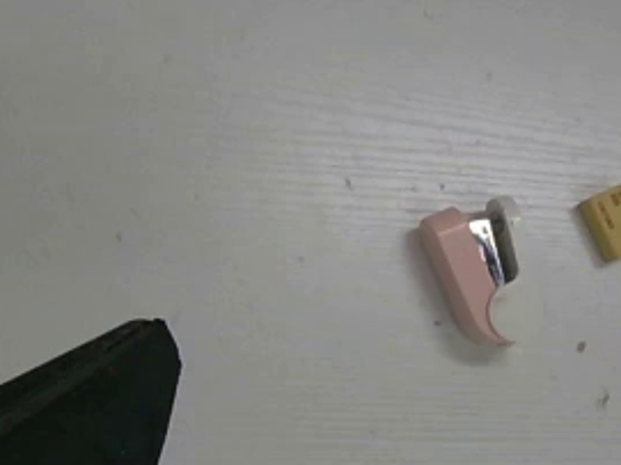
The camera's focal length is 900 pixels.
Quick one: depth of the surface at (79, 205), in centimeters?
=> 37.9
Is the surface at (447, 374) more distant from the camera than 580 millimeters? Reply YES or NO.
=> NO
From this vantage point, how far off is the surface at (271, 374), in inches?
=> 14.8
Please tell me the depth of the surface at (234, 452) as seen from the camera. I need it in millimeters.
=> 368
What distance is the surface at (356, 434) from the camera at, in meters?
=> 0.377
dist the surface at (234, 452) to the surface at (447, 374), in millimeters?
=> 95
